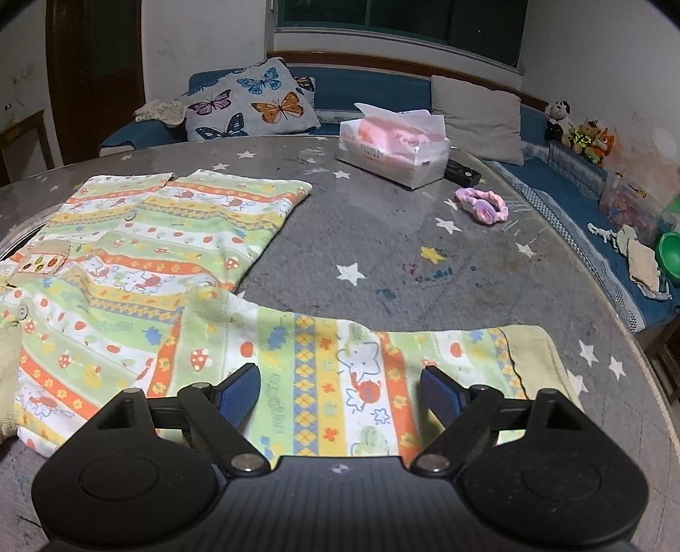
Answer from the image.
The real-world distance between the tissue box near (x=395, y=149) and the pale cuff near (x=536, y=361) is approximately 268 mm.
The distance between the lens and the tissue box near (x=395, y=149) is 330 mm.
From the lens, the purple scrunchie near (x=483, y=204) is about 298 mm away.
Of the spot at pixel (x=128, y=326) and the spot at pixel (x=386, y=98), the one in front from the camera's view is the spot at pixel (x=128, y=326).
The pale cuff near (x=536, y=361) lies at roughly 174 mm from the camera.
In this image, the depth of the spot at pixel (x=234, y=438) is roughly 65 mm.
